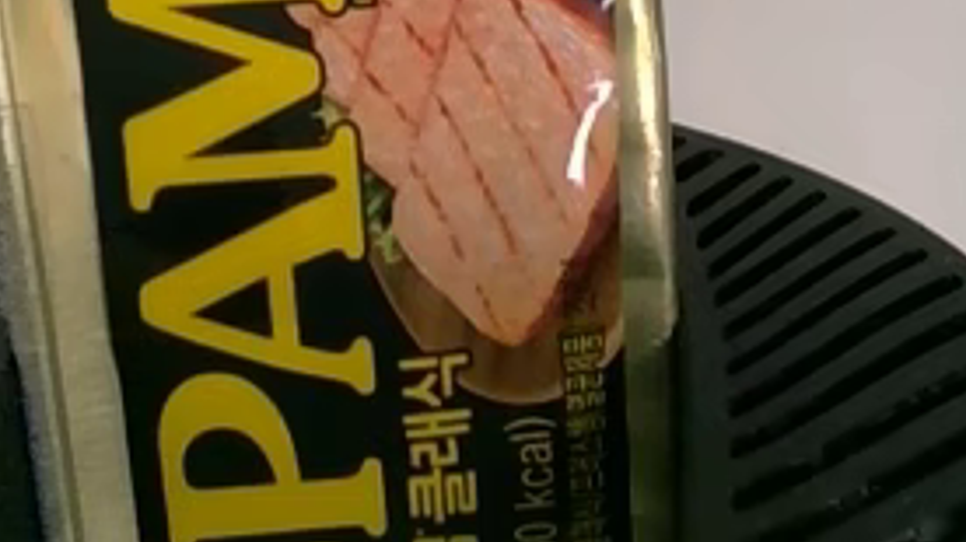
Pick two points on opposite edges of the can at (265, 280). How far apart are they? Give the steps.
Real size ≈ 4.7 cm
Endpoints: (7, 314), (669, 228)
Apparent size = √((669 - 7)² + (314 - 228)²) = 668 px
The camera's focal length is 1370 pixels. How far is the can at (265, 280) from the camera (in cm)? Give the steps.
Distance = focal length × real size / apparent size = 1370 × 4.7 / 668 = 9.6 cm
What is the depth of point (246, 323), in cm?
9.5
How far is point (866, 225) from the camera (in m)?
0.110
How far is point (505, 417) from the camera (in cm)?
9.8
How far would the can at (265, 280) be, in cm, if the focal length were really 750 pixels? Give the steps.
Distance = focal length × real size / apparent size = 750 × 4.7 / 668 = 5.3 cm
